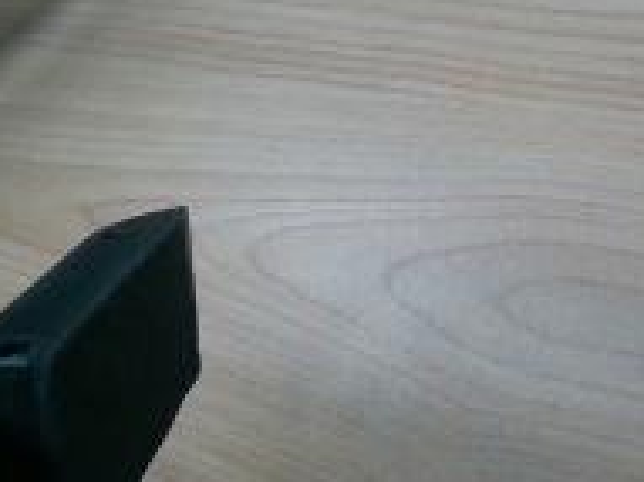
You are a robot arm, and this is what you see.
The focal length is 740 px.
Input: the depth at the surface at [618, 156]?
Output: roughly 0.132 meters
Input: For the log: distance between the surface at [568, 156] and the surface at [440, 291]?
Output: roughly 0.037 meters
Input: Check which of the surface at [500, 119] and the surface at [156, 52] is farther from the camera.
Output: the surface at [156, 52]
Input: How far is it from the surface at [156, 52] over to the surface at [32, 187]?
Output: roughly 0.048 meters
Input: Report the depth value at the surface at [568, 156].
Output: roughly 0.136 meters
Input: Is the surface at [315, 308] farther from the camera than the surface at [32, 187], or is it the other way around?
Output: the surface at [32, 187]
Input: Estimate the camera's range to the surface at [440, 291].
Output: roughly 0.129 meters
